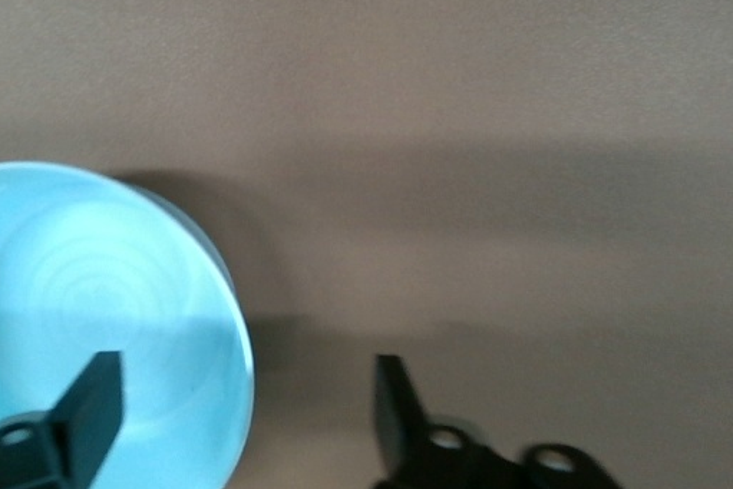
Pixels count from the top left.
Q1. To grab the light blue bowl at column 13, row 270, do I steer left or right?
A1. Left

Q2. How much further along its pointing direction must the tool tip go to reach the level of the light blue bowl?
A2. 26 millimeters

